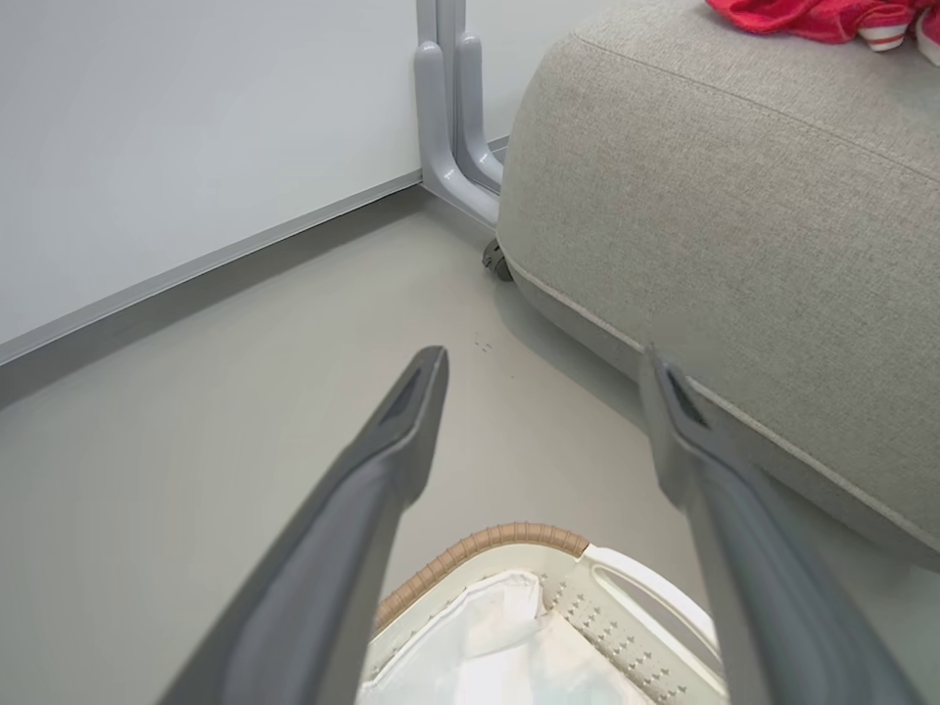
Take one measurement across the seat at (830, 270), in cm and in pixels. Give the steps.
True size ≈ 35.3 cm
Edge pixels: (821, 505), (840, 46)
Apparent size = √((840 - 821)² + (505 - 46)²) = 459 px
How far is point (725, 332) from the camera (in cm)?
36.0
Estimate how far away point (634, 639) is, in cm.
29.0
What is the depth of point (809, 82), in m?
0.30
